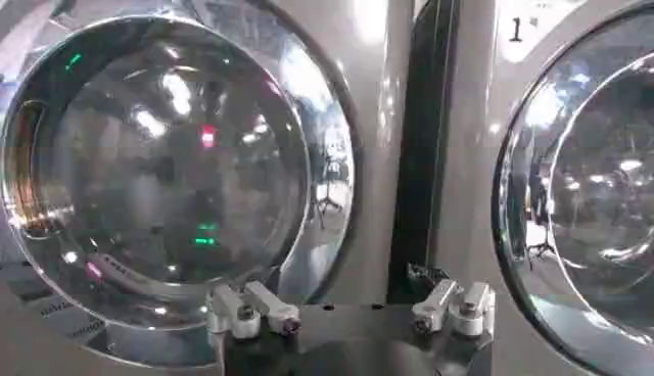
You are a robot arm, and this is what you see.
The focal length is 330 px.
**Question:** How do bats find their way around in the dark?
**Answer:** Many bats use echolocation, making high-pitched calls and listening for the echoes.

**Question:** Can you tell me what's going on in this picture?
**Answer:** Two front-loading machines, which look like washers or dryers, stand side by side with a dark gap between them. Their shiny doors reflect bright lights and the surrounding room. At the bottom edge, a black gripper with silvery metal fingers reaches into view.

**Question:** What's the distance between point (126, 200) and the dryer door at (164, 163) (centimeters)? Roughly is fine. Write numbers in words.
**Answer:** Nine centimetres

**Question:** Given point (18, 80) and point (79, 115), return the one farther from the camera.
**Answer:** Point (79, 115)

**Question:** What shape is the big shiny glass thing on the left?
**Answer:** Round, like a porthole

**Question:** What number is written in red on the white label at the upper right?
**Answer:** The number on the white label is a 1, but it's printed in black or dark ink rather than red.

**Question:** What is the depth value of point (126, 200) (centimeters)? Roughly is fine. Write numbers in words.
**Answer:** Fifty-seven centimetres

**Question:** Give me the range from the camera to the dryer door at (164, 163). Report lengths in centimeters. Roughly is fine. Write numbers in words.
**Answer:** Fifty-six centimetres

